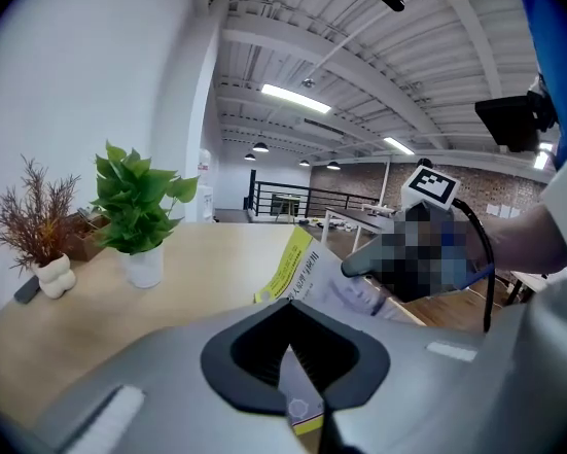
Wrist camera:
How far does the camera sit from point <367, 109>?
The depth is 268.9 centimeters.

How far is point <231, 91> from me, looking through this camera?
It's about 253.0 centimeters away.

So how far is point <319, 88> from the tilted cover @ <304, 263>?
Just about 350.9 centimeters.

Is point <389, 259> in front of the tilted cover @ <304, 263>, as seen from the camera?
Yep.

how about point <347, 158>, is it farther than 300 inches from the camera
Nope.

